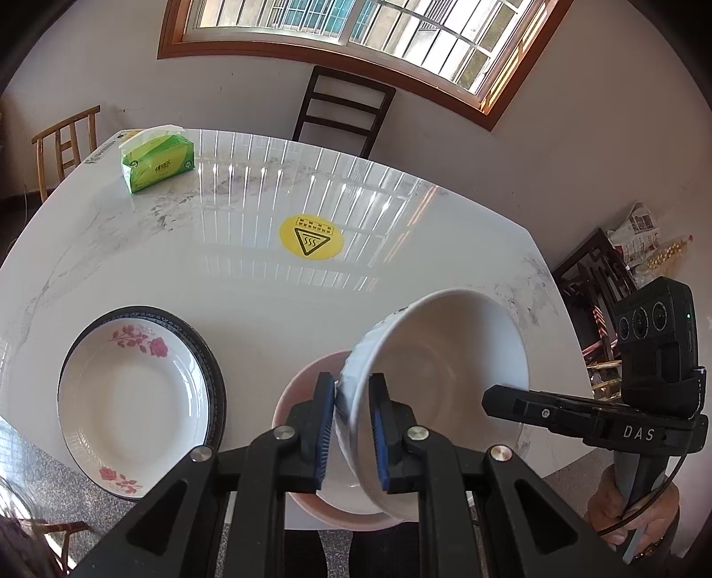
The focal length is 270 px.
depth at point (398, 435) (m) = 0.078
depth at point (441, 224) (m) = 0.553
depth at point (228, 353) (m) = 0.272
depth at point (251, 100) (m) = 0.832
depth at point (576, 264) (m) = 1.756
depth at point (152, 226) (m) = 0.319
